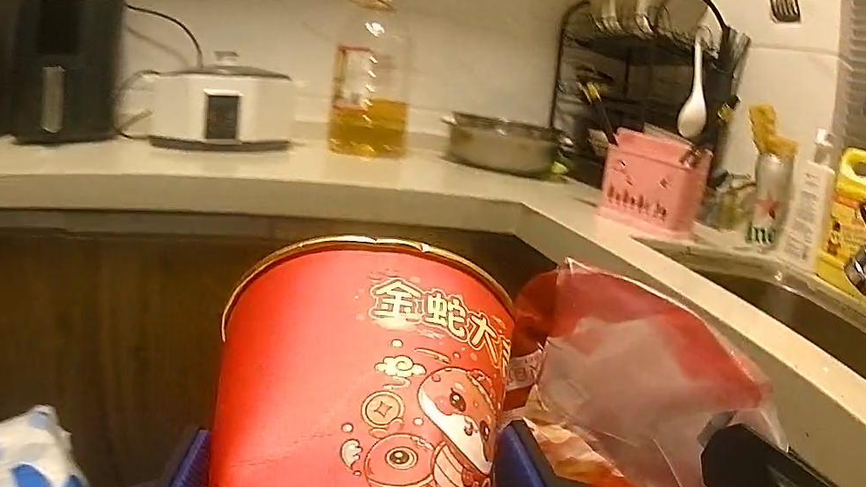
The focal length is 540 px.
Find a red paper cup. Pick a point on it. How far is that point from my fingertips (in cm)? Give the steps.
Where the fingertips would meet: at (354, 444), depth: about 13.1 cm
Red paper cup: at (360, 385), depth: about 10.2 cm
Forward = object depth - fingertip depth = 10.2 - 13.1 = -2.9 cm
Right of the fingertips: about 0.1 cm
Down from the fingertips: about -1.9 cm
Distance = sqrt(forward^2 + right^2 + down^2) = sqrt((-2.9)^2 + 0.1^2 + (-1.9)^2) = 3.5 cm
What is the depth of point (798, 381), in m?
0.268
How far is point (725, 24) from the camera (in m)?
0.823
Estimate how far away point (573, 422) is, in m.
0.134
